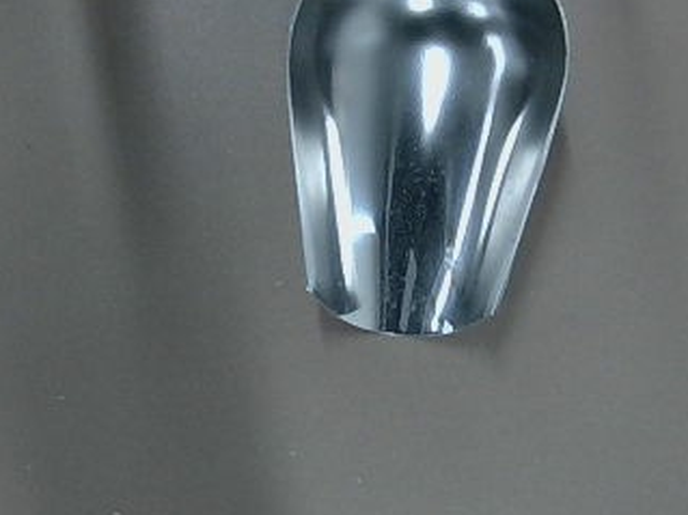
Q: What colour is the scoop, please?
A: The scoop is silver.
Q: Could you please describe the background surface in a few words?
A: A plain, greyish-brown surface
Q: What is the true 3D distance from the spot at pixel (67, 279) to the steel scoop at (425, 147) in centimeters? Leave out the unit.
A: 14.7
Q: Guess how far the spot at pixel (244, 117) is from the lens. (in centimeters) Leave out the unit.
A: 38.7
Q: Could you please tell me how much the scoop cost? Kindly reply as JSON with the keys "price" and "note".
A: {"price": null, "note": "The price can't be told from the photo."}
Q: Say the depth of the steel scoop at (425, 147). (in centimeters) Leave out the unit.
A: 35.2
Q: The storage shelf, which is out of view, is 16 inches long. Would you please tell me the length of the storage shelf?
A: The storage shelf is 16 inches long.
